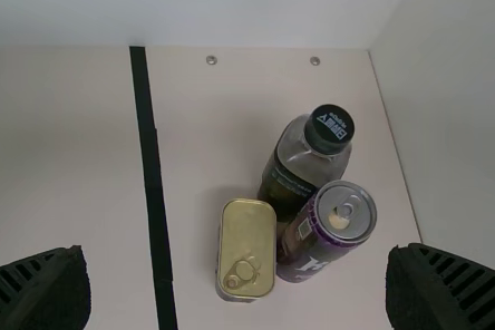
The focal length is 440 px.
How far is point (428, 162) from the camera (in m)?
0.52
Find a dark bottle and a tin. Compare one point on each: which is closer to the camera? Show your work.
Dark bottle: pixel (297, 175), depth ≈ 39.5 cm
Tin: pixel (248, 242), depth ≈ 43.8 cm
Depths: 39.5 < 43.8
Closer to the camera: dark bottle
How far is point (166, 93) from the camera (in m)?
0.52
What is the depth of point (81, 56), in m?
0.51
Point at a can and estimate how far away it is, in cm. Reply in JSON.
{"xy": [313, 242], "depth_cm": 36.4}
